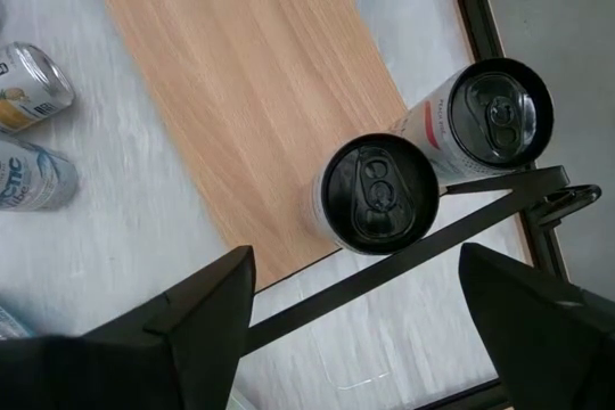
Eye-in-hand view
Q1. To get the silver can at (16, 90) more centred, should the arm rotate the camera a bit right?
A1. no

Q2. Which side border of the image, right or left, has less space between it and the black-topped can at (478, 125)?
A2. right

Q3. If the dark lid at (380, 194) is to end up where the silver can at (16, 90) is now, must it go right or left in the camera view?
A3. left

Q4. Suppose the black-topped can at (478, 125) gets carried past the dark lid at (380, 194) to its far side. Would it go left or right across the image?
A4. left

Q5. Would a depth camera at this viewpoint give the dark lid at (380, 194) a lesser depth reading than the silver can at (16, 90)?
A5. yes

